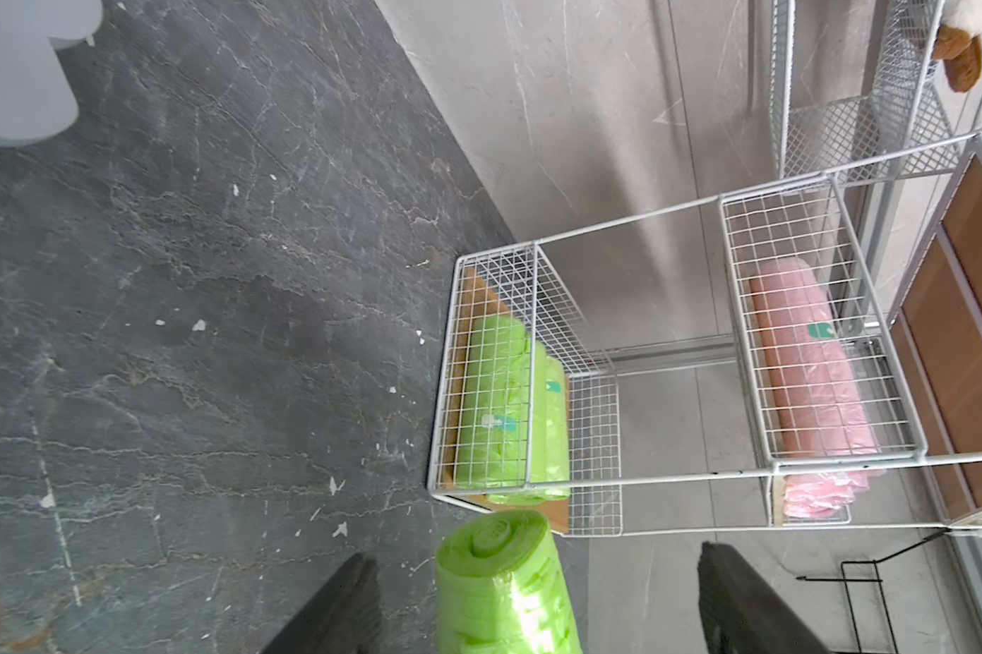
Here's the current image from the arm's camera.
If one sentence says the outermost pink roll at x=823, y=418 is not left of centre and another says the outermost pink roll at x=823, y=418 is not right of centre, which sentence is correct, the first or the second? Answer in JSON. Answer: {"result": "the first"}
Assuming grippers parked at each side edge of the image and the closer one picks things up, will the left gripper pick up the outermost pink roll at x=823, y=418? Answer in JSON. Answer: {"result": "no"}
